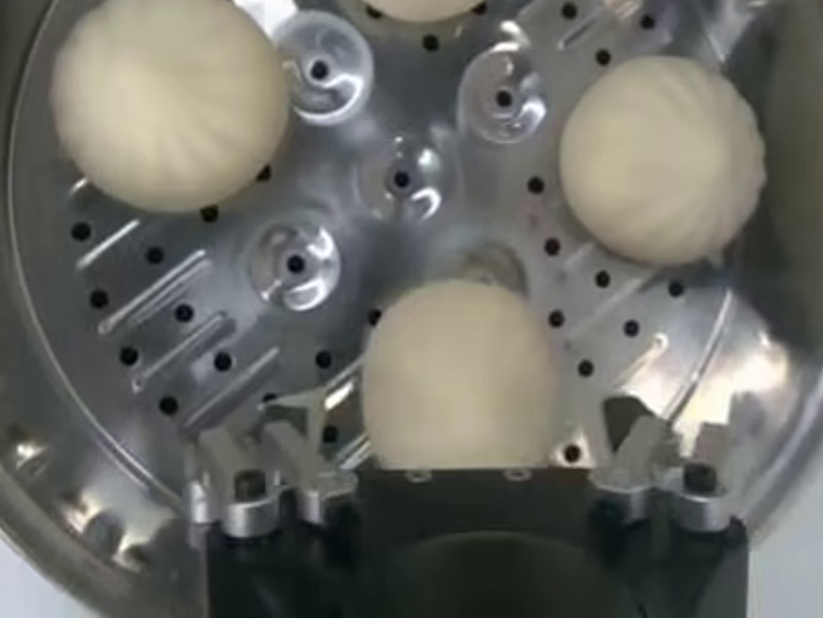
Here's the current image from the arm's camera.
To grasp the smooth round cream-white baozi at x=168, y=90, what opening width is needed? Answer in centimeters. Around 7.1 centimetres across.
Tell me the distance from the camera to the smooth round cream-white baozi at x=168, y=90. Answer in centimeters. Close to 20.9 centimetres.
